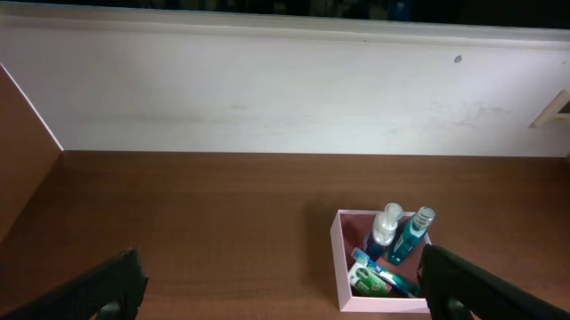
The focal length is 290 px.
depth of the point at (247, 212)
In cm, please. Tell me briefly.
Close to 73.6 cm.
depth of the point at (404, 46)
In cm, please. Tell me briefly.
Close to 64.7 cm.
depth of the point at (453, 36)
In cm, please. Tell me briefly.
Close to 63.4 cm.
depth of the point at (344, 276)
In cm, please. Tell me briefly.
Close to 57.4 cm.
